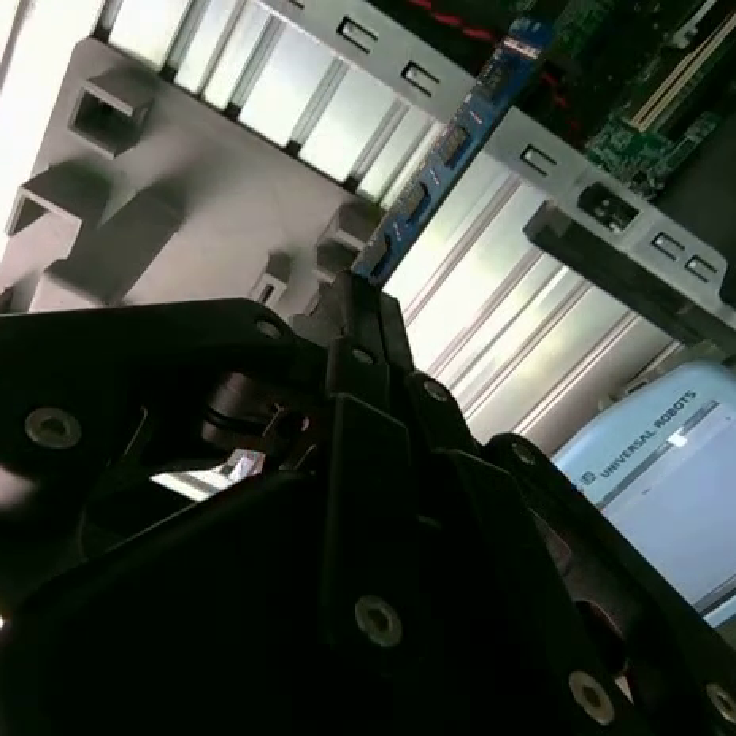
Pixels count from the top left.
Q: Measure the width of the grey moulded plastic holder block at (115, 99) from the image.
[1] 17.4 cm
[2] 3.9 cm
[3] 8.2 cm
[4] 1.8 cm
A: 2
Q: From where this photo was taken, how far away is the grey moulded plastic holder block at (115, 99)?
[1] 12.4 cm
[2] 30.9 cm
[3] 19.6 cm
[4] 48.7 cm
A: 2
